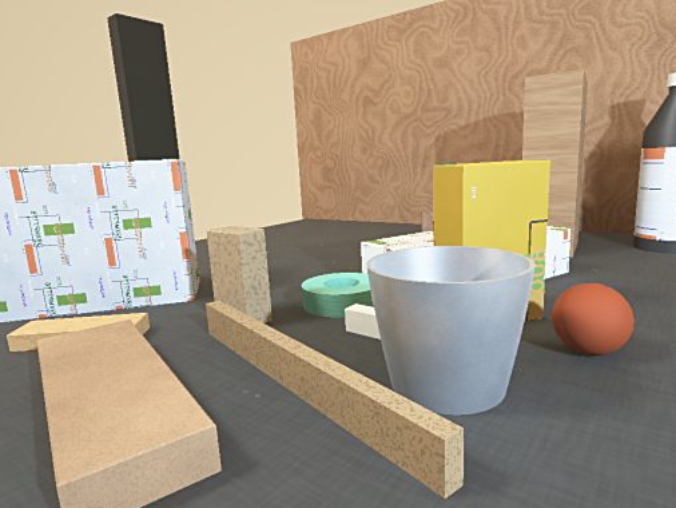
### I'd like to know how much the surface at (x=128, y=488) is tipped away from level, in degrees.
90

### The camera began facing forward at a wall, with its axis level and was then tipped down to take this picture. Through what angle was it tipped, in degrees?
12

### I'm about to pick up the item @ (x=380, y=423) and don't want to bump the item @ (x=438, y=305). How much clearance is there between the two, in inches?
0.8

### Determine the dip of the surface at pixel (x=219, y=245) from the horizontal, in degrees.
90

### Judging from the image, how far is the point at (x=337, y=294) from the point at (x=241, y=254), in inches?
3.2

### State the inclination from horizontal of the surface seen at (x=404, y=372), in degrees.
79

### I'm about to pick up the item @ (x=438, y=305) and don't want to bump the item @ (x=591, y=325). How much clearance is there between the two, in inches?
1.7

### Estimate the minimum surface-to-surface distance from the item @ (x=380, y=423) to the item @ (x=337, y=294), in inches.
2.7

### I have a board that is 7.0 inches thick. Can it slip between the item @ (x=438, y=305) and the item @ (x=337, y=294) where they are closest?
no

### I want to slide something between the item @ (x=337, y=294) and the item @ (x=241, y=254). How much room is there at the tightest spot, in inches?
1.3

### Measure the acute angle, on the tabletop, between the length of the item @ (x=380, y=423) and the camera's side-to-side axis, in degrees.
52

